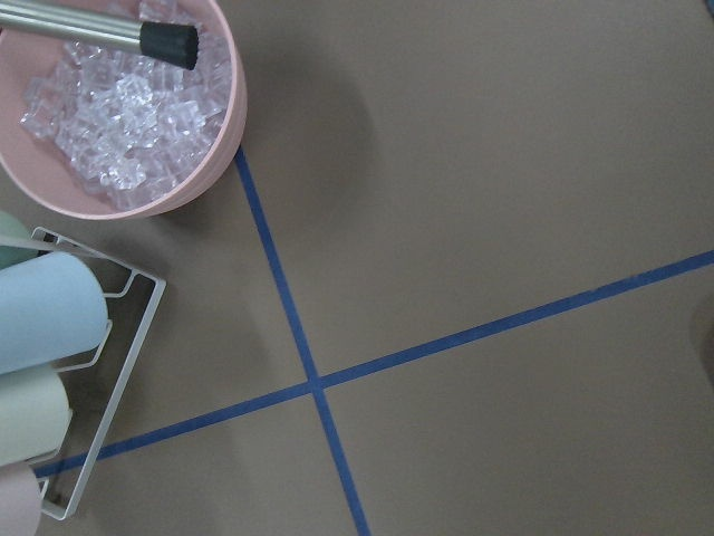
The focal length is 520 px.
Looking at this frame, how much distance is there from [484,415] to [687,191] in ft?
0.768

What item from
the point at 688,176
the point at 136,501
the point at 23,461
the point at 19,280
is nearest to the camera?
the point at 19,280

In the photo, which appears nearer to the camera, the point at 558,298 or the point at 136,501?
the point at 558,298

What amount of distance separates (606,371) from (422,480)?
0.167 meters

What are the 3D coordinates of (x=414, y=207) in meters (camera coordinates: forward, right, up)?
(0.430, 0.047, 0.053)

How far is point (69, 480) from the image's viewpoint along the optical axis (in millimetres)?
459

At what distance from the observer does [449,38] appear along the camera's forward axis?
1.428 ft

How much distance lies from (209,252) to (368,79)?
0.203 metres

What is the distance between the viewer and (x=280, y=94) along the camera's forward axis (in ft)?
1.491

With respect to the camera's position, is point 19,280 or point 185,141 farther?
point 185,141

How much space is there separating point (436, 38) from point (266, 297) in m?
0.262

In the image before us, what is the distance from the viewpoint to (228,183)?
1.494 ft

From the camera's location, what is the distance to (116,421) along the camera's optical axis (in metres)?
0.457

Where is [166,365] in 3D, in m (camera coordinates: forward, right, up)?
(0.453, -0.167, -0.083)

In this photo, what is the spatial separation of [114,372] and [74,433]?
6.7 centimetres

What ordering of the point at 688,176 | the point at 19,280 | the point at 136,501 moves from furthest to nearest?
the point at 136,501
the point at 688,176
the point at 19,280

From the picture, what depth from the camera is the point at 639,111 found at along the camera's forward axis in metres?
0.408

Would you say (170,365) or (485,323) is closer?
(485,323)

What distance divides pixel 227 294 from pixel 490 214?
0.760 feet

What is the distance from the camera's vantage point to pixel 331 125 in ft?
1.462

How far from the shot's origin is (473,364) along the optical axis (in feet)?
1.361

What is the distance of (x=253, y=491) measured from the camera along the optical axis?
0.435m

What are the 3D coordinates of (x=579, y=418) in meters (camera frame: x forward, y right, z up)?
(0.400, 0.171, -0.113)
